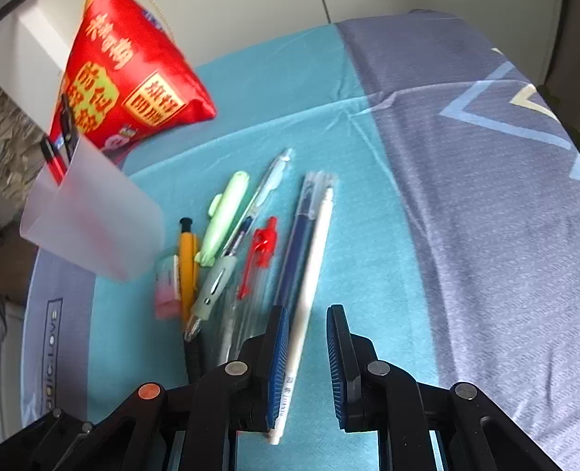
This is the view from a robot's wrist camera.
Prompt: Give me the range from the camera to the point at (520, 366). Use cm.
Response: about 9.4 cm

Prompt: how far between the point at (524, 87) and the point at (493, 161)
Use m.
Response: about 0.101 m

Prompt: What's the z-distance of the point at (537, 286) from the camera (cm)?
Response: about 10.7 cm

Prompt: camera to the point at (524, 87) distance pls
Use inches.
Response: about 6.1 in

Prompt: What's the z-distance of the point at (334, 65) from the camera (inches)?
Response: about 9.1 in

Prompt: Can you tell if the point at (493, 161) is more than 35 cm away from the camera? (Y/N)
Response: N

